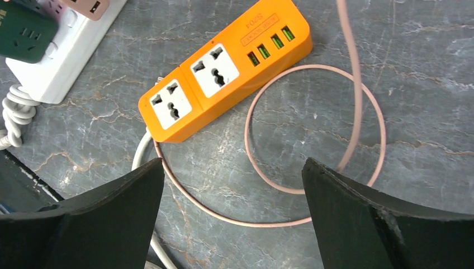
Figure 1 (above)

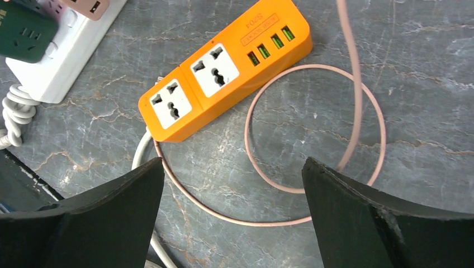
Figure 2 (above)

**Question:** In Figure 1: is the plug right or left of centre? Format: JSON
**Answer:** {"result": "left"}

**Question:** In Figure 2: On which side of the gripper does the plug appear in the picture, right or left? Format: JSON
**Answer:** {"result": "left"}

